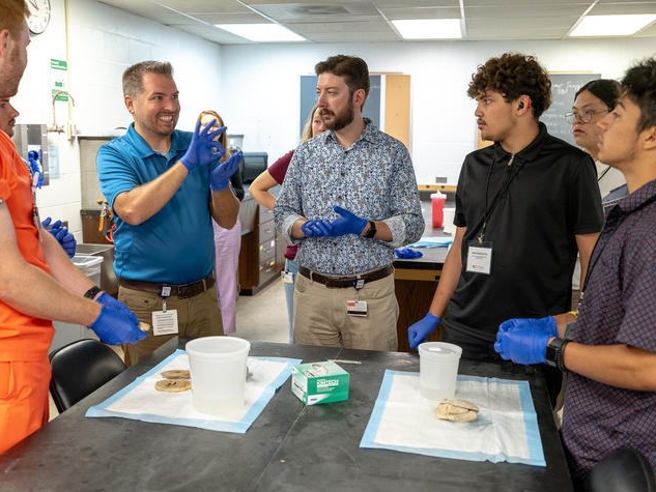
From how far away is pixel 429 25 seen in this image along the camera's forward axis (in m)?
6.25

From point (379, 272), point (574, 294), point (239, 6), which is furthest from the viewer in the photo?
point (239, 6)

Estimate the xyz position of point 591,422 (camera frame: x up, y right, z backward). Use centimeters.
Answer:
(-38, 57, -135)

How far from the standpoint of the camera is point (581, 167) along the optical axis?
6.53 ft

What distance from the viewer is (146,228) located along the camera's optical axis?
91.0 inches

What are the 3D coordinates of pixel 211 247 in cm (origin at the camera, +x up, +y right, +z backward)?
(0, -47, -251)

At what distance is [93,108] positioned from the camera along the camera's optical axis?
5028mm

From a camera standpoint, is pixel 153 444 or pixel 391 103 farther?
pixel 391 103

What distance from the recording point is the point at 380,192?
2.49 metres

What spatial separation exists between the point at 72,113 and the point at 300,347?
363 centimetres

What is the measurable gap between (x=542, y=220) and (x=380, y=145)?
782 mm

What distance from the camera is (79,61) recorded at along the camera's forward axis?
483 cm

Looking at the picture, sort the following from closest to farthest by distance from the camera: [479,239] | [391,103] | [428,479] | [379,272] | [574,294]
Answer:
[428,479]
[479,239]
[379,272]
[574,294]
[391,103]

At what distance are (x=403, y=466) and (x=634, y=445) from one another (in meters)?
0.50

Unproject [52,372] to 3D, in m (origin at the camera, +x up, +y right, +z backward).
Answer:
(-0.34, -0.75, -1.67)

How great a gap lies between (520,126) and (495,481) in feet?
4.26

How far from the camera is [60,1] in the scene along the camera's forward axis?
179 inches

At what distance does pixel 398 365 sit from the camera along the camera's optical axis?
1.76m

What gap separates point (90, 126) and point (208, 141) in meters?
3.15

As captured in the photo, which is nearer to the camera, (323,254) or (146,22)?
(323,254)

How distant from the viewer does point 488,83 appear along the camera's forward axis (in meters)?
2.10

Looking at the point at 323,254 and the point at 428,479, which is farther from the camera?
the point at 323,254

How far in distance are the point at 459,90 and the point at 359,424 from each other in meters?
6.54
